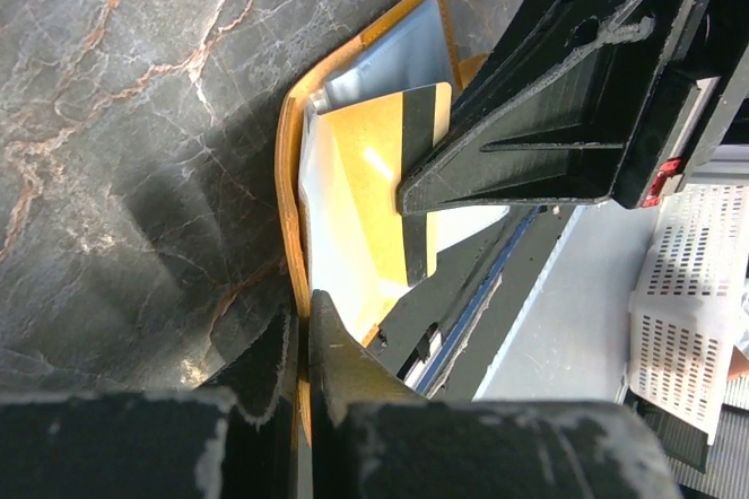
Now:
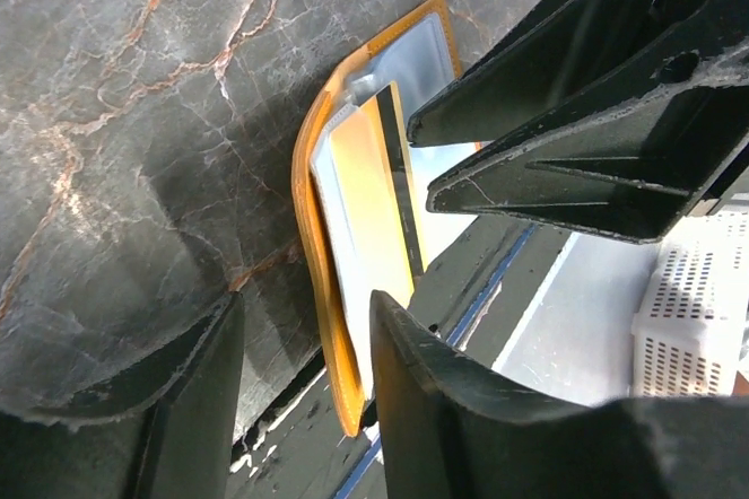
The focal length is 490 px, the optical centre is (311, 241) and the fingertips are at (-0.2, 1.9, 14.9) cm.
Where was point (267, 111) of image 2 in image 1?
[250, 113]
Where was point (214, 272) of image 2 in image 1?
[198, 293]
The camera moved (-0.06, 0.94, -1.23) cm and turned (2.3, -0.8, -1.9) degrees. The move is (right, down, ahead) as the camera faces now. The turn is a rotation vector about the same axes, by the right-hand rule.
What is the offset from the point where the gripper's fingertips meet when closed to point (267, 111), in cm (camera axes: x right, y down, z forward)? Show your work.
Same point in image 1: (250, 113)
Lens distortion: small
Without the rotation = (250, 113) rotated by (-2.3, 0.8, 1.9) degrees = (261, 132)
Disparity in y = 132 − 111 = 21 px
Pixels from centre = 132 − 241 = -109 px
Depth = (focal length × move down − pixels from centre × move ahead) / disparity = (490 × 0.94 − (-109) × (-1.23)) / 21 = (460.6 − 134.07) / 21 = 326.53 / 21 = 15.5 cm
Right of the camera = (x − centre x) × depth / focal length = (267 − 311) × 15.5 / 490 = -1.4 cm
Down from the camera = (y − centre y) × depth / focal length = (111 − 241) × 15.5 / 490 = -4.1 cm
From the fingertips = (right, down, depth) − fingertips = (-1.4, -4.1, 15.5) − (-0.2, 1.9, 14.9) = (-1.2, -6.0, 0.6) cm
If I closed now, would that point be between the fingertips? no
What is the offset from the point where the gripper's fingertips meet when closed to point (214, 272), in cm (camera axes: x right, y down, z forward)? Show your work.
Same point in image 1: (198, 293)
Lens distortion: small
Without the rotation = (198, 293) rotated by (-2.3, 0.8, 1.9) degrees = (203, 309)
Disparity in y = 309 − 272 = 37 px
Pixels from centre = 309 − 241 = 68 px
Depth = (focal length × move down − pixels from centre × move ahead) / disparity = (490 × 0.94 − 68 × (-1.23)) / 37 = (460.6 − (-83.64)) / 37 = 544.24 / 37 = 14.7 cm
Right of the camera = (x − centre x) × depth / focal length = (214 − 311) × 14.7 / 490 = -2.9 cm
Down from the camera = (y − centre y) × depth / focal length = (272 − 241) × 14.7 / 490 = 0.9 cm
From the fingertips = (right, down, depth) − fingertips = (-2.9, 0.9, 14.7) − (-0.2, 1.9, 14.9) = (-2.7, -1.0, -0.2) cm
If I closed now, would that point be between the fingertips? maybe
